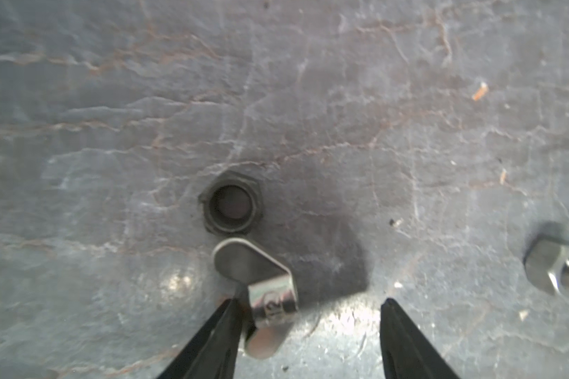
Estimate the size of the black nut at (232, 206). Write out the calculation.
Real size ≈ 2.1 cm
Edges: (224, 172), (239, 234)
Size in the image = sqrt((239 - 224)^2 + (234 - 172)^2) = 64 px
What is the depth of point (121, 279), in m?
0.089
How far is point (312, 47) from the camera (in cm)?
9.1
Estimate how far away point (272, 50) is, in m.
0.089
